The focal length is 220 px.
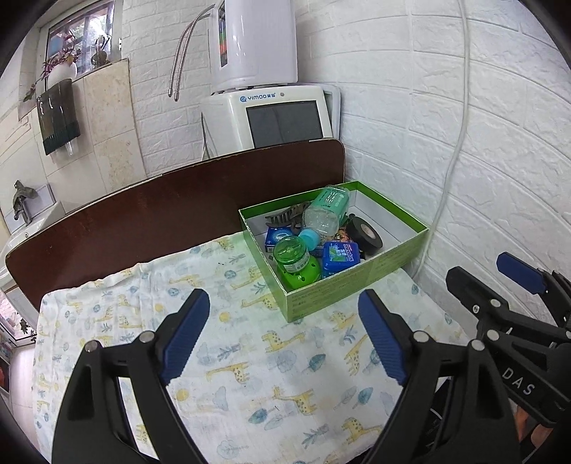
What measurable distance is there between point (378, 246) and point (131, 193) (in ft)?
1.372

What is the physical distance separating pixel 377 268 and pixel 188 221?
319mm

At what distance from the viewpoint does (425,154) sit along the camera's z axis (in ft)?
0.972

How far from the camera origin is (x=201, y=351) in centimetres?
24.4

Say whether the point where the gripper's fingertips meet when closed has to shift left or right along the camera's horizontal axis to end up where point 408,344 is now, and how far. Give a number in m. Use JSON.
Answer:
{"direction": "right", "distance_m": 0.045}

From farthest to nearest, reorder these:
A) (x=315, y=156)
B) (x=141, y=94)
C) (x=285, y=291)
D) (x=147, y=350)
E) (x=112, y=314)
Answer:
(x=141, y=94)
(x=315, y=156)
(x=112, y=314)
(x=285, y=291)
(x=147, y=350)

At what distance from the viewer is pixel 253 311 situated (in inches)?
11.72

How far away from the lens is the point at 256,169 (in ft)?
1.213

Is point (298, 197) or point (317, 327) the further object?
point (298, 197)

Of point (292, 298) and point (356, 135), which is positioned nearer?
point (292, 298)

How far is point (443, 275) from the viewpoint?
33.0cm

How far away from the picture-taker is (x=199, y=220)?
1.198ft

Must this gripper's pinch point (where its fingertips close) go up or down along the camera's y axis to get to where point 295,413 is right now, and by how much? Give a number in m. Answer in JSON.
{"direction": "down", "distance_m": 0.162}

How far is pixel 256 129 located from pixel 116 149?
0.620m

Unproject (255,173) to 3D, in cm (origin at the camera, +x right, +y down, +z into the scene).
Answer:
(-5.8, -10.8, 37.2)

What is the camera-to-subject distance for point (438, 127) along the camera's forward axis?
0.831ft

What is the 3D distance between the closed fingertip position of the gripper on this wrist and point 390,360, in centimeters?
7.5

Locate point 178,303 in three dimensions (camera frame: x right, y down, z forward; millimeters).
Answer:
(-174, 109, 305)

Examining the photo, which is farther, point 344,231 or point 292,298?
point 344,231

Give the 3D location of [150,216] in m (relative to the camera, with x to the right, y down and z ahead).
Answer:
(-0.231, -0.030, 0.316)

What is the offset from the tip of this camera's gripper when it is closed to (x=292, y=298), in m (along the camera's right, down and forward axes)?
(0.005, 0.040, 0.119)

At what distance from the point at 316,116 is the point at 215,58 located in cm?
31.9

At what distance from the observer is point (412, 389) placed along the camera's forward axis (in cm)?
4.5

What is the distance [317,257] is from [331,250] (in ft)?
0.120

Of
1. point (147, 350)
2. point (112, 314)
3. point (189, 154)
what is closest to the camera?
point (147, 350)

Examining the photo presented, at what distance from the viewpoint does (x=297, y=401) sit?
0.638 feet

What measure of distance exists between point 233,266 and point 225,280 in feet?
0.111
